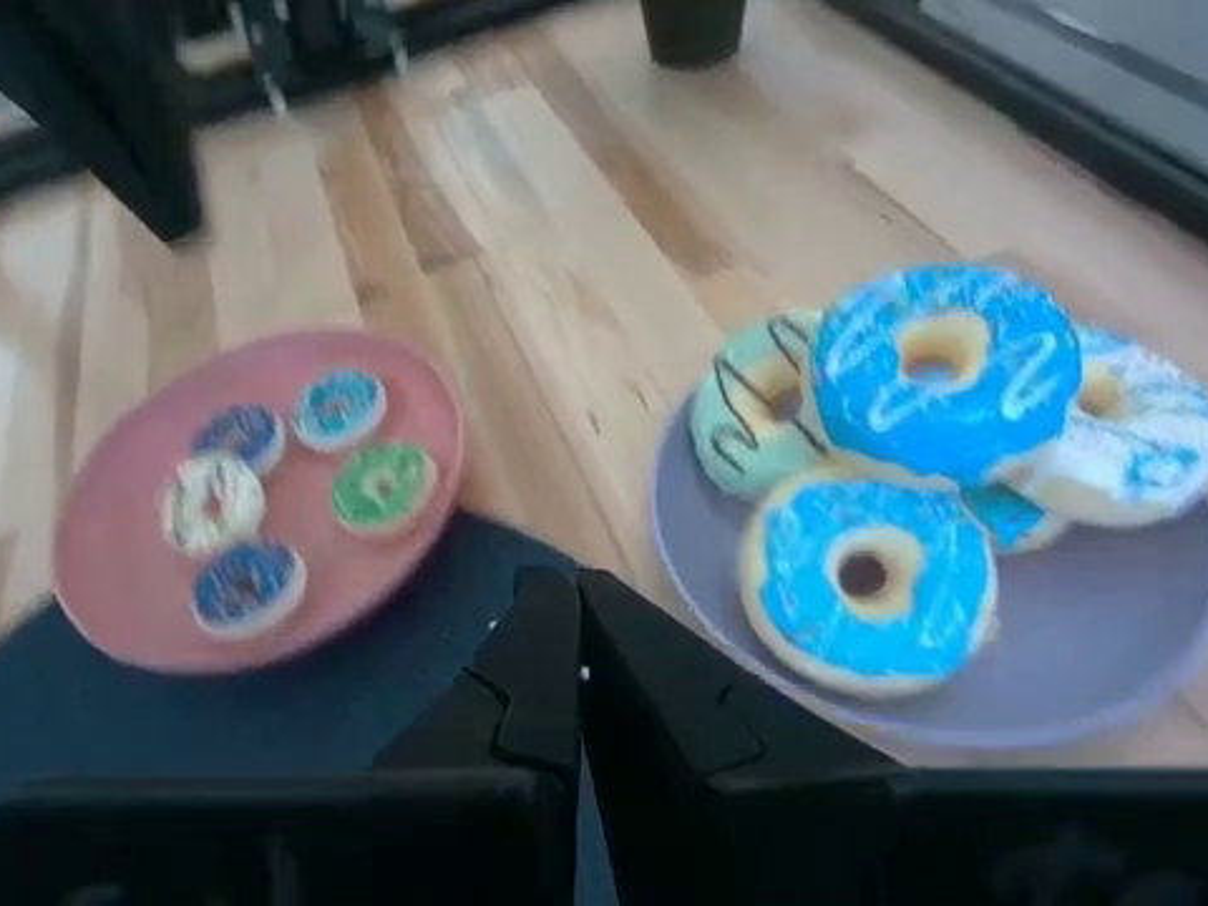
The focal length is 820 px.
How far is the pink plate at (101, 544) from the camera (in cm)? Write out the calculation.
True size: about 19.5 cm
Edges: (77, 626), (445, 381)
Size in the image = sqrt((445 - 77)^2 + (626 - 381)^2) = 442 px
Depth = focal length * true size / size in the image = 820 * 19.5 / 442 = 36.2 cm
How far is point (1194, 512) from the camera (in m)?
0.289
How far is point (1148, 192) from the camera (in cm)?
41.6
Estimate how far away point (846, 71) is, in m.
0.551
